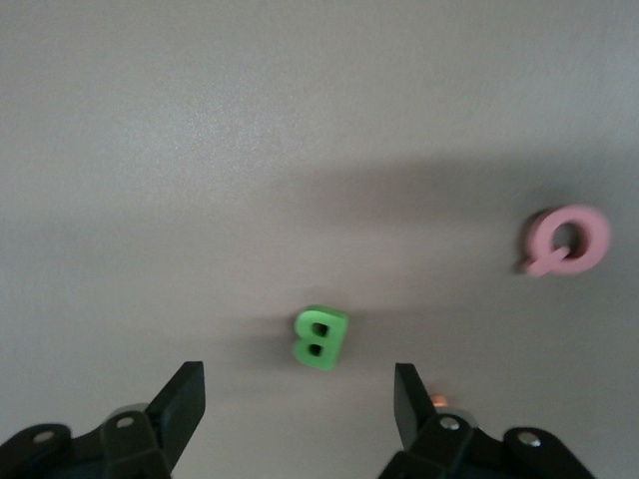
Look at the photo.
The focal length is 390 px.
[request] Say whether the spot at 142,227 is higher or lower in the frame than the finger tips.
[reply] The spot at 142,227 is higher in the frame.
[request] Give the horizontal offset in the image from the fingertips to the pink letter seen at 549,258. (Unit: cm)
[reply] 11.8 cm to the right or so.
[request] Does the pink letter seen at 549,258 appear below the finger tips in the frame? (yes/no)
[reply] No.
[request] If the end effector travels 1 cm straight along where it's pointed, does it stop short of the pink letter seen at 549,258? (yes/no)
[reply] Yes
